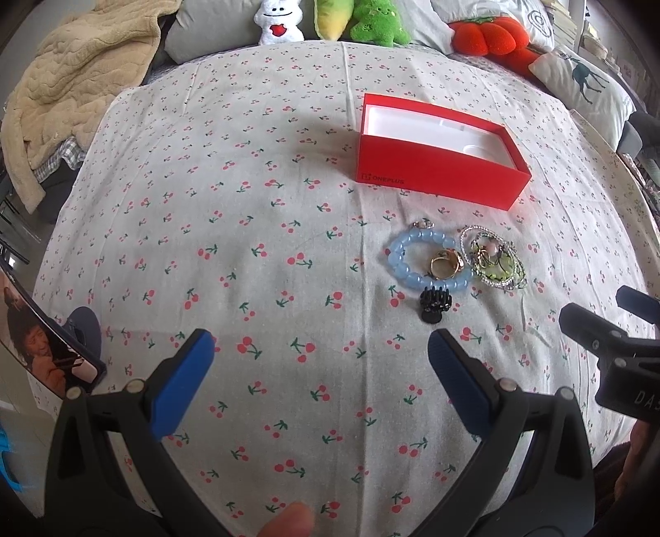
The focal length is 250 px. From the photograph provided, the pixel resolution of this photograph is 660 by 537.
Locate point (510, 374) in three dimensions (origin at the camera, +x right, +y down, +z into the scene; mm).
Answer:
(140, 83, 131)

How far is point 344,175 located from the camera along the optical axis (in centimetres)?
23.9

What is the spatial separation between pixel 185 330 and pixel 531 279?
300 millimetres

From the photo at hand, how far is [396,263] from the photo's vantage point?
0.191 meters

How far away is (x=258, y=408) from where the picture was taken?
13.7cm

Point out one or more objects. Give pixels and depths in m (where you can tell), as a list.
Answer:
- beige blanket (78, 91)
- blue bead bracelet (398, 257)
- phone (45, 355)
- open red box (437, 163): 0.198 m

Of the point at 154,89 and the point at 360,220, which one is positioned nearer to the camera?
the point at 360,220

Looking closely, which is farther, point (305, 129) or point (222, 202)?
point (305, 129)

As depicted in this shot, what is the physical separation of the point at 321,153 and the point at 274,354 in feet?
0.666

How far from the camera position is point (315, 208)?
21.5cm

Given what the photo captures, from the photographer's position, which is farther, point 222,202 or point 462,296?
point 222,202

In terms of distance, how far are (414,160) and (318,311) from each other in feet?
0.500

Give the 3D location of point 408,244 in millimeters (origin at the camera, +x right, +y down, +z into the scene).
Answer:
(75, -13, 201)

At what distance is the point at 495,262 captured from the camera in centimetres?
18.7

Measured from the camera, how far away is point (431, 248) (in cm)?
19.9

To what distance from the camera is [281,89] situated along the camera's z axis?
34.2cm

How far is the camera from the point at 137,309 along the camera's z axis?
0.577ft

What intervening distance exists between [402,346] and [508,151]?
0.802ft
